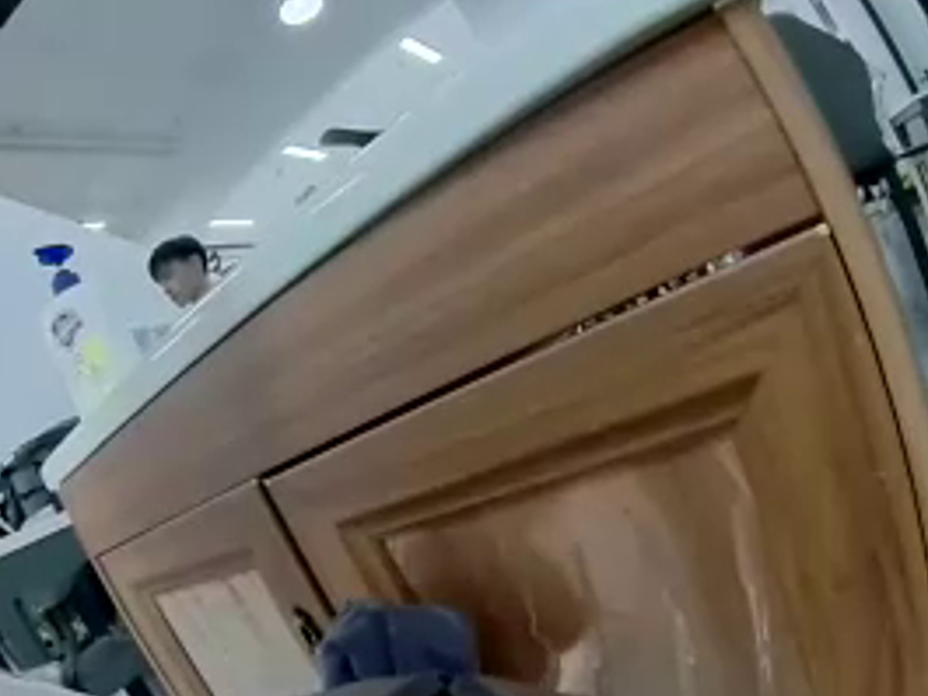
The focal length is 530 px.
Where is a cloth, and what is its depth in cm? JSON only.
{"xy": [376, 641], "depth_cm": 21.4}
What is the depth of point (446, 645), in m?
0.216
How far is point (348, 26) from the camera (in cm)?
502.1
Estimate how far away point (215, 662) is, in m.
0.385
